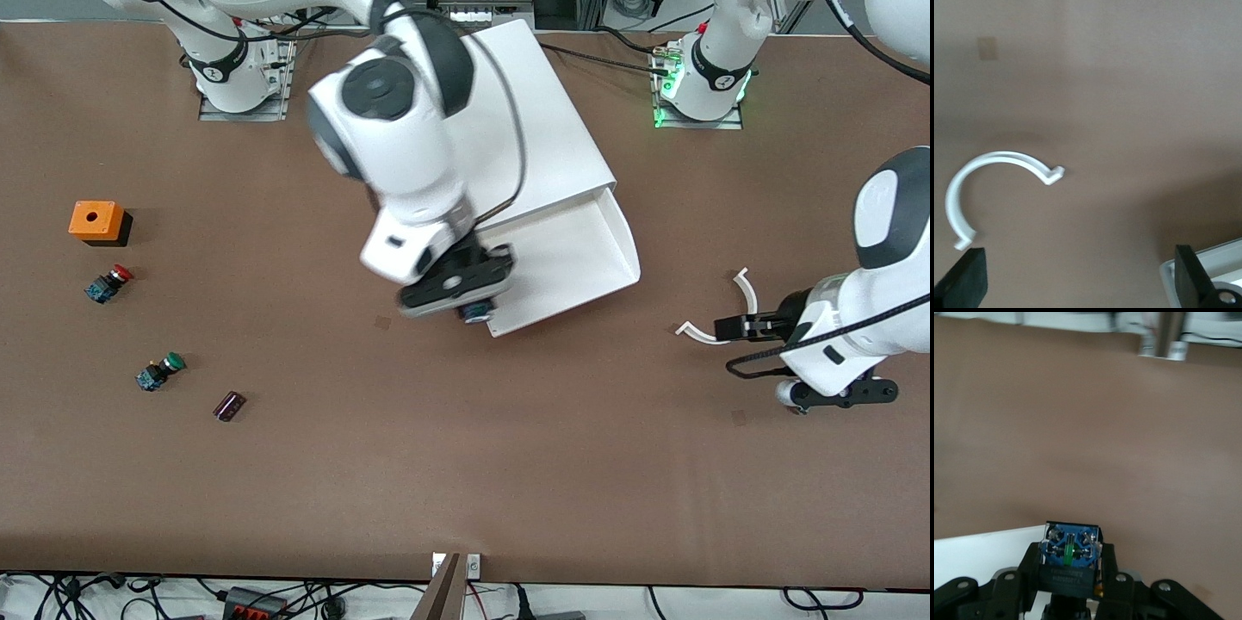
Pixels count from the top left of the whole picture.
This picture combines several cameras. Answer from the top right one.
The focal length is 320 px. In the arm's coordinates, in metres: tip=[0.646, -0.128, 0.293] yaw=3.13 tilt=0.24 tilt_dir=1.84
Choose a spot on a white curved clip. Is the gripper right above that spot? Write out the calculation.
White curved clip: pixel (964, 172)
Spot straight below the gripper: (1079, 110)
Error right in the image ~ -0.167 m
Error up in the image ~ -0.081 m
Image right, in the arm's axes = (cos(yaw), sin(yaw)) = (cos(3.13), sin(3.13)) = (-1.000, 0.012)
Image up, in the arm's axes = (-sin(yaw), cos(yaw)) = (-0.012, -1.000)
Move = error right * image right + error up * image up = -0.167 * (-1.000, 0.012) + (-0.081) * (-0.012, -1.000) = (0.168, 0.079) m
Target = tip + move = (0.646, -0.128) + (0.168, 0.079) = (0.814, -0.049) m
Length of the move = sqrt(0.168**2 + 0.079**2) = 0.186 m
Lined up (within 0.02 m)? 0.186 >= 0.02, so no
